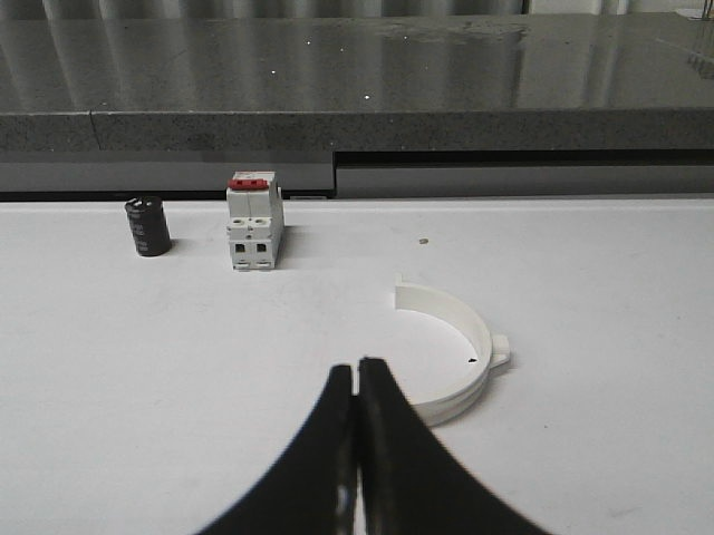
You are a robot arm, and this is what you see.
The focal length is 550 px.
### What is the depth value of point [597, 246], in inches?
19.2 inches

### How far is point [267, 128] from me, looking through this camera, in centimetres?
52.0 centimetres

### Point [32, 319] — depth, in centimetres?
41.5 centimetres

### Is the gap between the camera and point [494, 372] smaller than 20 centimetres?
No

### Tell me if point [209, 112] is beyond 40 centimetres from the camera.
Yes

